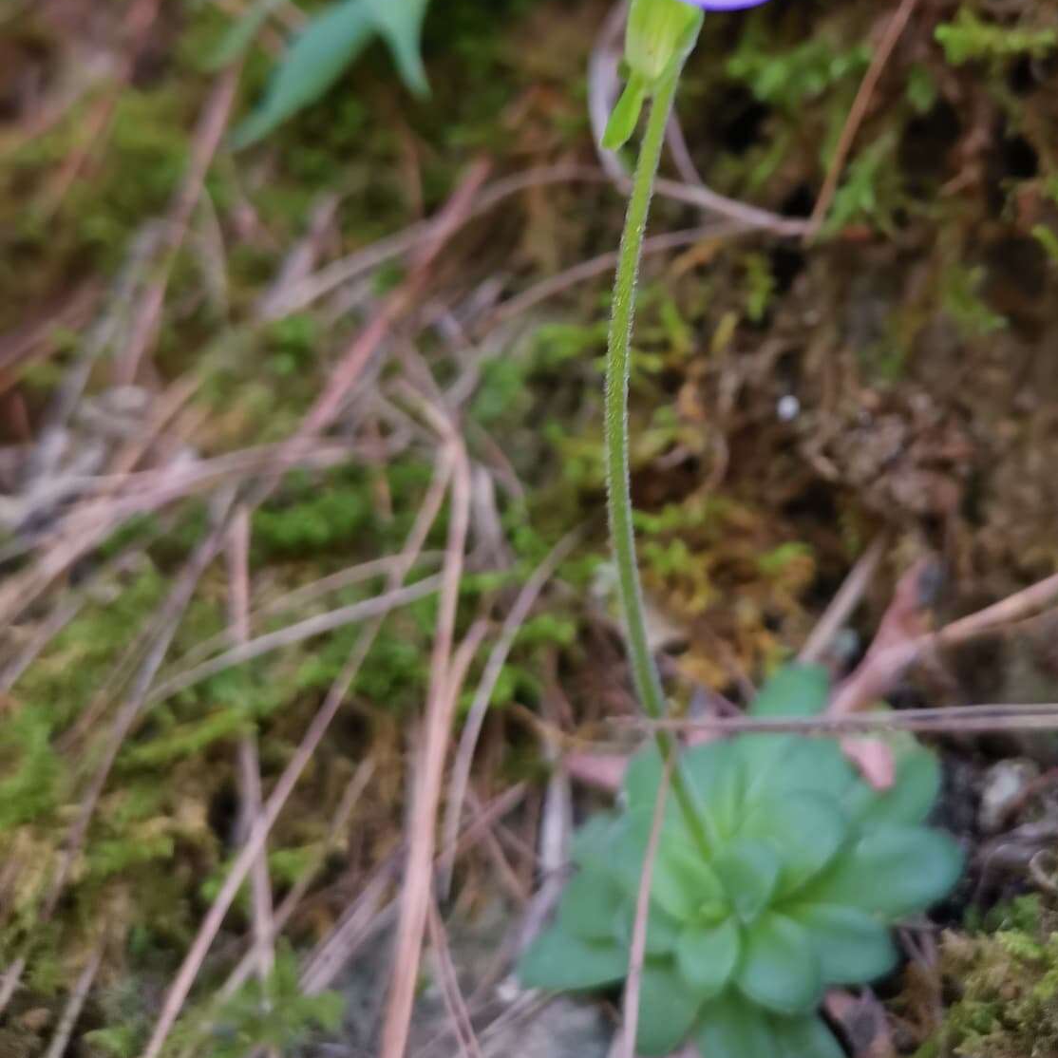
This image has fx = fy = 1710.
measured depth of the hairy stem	12 centimeters.
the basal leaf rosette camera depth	14 centimeters.
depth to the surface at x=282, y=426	18 centimeters.
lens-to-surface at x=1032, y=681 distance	15 centimeters.
